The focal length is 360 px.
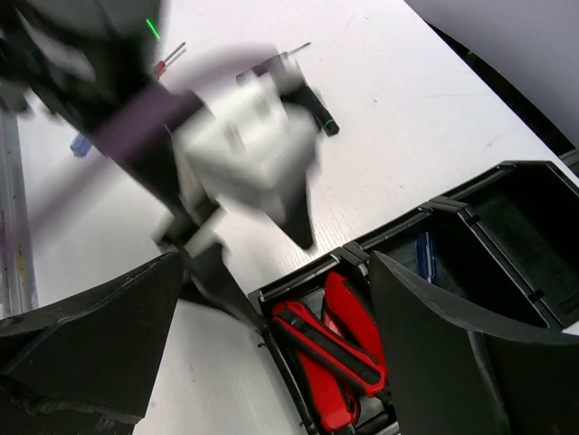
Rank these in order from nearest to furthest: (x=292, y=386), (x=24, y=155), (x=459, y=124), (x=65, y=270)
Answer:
(x=292, y=386), (x=65, y=270), (x=459, y=124), (x=24, y=155)

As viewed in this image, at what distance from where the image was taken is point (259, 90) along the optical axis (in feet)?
0.502

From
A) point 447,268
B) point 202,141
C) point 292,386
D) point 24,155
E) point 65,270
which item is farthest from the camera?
point 24,155

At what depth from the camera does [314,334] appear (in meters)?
0.340

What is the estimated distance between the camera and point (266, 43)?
2.003 feet

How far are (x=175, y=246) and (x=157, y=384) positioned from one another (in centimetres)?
23.5

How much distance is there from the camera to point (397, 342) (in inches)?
4.47

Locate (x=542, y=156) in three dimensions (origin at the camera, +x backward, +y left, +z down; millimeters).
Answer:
(-477, -344, -90)

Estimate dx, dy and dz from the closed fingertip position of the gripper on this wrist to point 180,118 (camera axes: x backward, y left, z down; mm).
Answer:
(-48, 55, -75)

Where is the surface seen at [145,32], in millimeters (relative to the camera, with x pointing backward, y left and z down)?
(-137, 57, -74)

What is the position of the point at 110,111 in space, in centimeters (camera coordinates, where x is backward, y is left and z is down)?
(-18.1, 9.2, -5.7)

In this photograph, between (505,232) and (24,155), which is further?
(24,155)

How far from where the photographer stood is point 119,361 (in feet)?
0.319

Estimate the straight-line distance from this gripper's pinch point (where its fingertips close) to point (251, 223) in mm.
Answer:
317

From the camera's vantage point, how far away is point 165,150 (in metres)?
0.198

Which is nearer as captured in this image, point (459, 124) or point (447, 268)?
point (447, 268)

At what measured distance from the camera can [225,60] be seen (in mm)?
599

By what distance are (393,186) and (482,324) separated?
0.414 metres

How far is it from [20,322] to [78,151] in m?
0.538

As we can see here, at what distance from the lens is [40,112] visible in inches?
22.73

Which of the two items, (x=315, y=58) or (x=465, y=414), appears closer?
(x=465, y=414)

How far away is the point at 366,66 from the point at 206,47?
0.917ft

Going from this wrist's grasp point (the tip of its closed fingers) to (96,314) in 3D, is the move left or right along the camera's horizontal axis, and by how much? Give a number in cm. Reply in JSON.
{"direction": "left", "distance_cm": 4.0}

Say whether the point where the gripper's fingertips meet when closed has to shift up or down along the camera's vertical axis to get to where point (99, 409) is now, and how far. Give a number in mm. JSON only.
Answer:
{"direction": "down", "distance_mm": 29}

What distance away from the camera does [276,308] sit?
0.377m

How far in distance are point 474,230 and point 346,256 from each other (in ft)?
0.428

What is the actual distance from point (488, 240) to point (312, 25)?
482 mm
